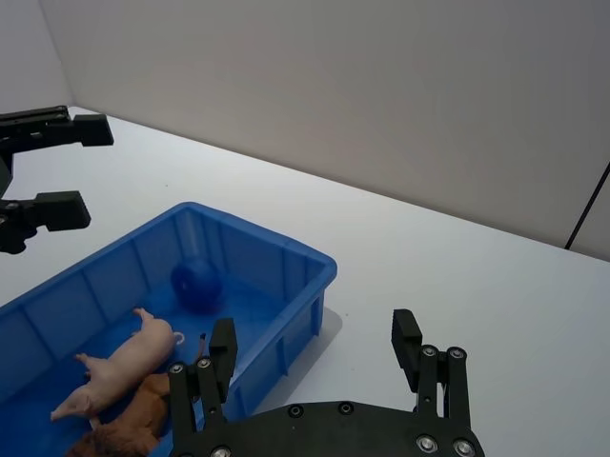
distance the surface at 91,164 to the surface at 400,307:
20.7in
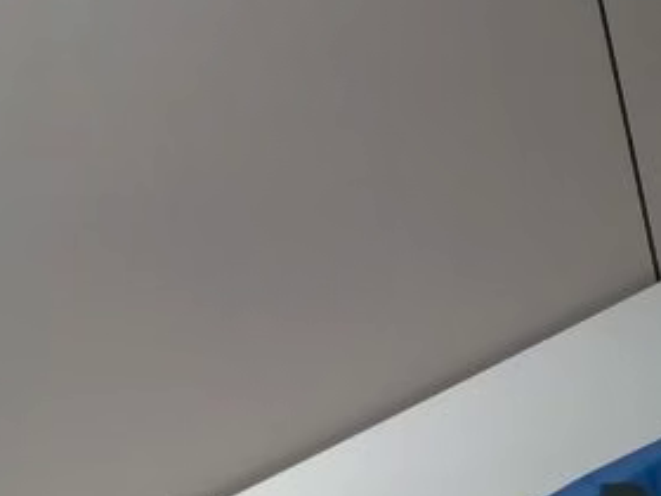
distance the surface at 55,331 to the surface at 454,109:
10.8in
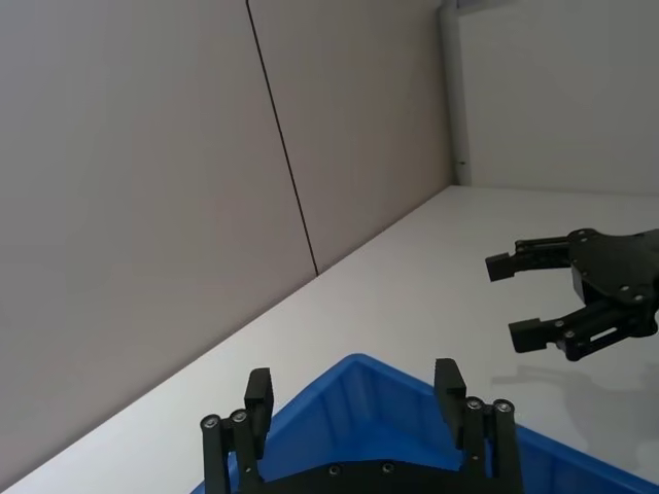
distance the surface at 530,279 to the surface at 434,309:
5.3in
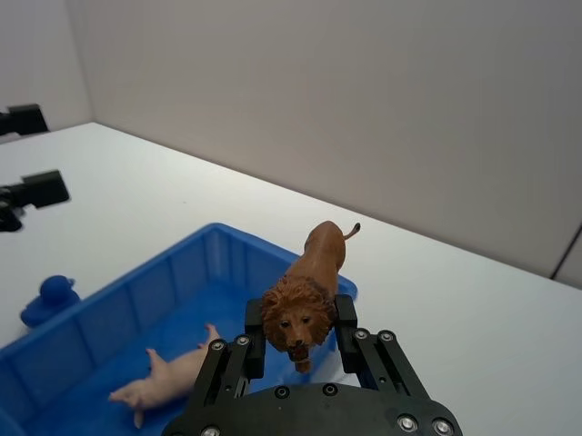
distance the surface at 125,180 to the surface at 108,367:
15.0in
